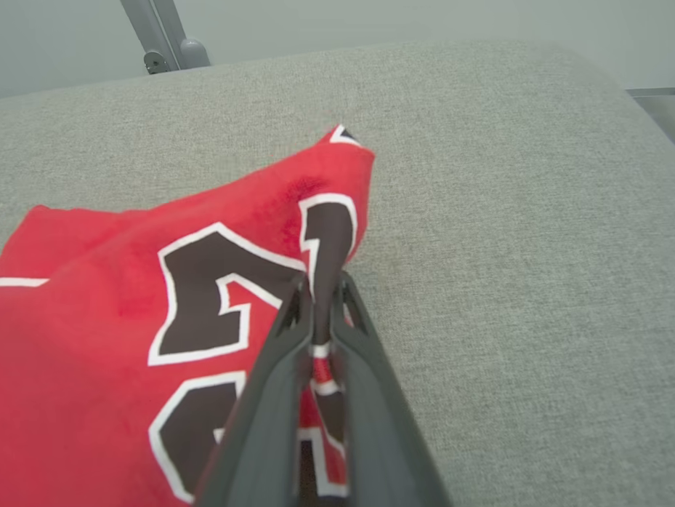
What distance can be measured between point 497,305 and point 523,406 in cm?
4.6

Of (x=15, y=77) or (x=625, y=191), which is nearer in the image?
(x=625, y=191)

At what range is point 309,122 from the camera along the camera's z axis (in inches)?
9.69

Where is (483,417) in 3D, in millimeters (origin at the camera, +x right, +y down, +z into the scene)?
(62, 70, 157)

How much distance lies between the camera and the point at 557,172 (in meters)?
0.23

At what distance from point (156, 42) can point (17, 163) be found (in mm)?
398

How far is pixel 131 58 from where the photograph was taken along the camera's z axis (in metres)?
0.53

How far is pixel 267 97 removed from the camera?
26.3 cm

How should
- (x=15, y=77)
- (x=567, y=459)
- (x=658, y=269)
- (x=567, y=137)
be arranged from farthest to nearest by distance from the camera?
1. (x=15, y=77)
2. (x=567, y=137)
3. (x=658, y=269)
4. (x=567, y=459)

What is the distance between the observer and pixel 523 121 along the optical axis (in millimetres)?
251

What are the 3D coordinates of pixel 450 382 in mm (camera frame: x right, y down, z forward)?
(50, 57, 163)

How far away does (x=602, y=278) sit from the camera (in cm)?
19.2

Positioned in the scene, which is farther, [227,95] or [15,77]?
[15,77]

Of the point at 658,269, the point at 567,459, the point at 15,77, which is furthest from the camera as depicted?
the point at 15,77

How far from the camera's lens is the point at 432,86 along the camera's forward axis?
0.27 metres

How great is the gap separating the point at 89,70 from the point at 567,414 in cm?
70.9

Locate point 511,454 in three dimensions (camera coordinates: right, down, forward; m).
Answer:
(0.071, 0.082, 0.151)

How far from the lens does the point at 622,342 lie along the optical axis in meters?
0.17

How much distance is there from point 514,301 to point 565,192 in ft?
0.28

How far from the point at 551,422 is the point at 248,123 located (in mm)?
240

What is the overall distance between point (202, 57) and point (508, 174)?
528mm

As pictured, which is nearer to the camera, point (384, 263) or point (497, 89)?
point (384, 263)

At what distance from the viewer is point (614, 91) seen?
272mm
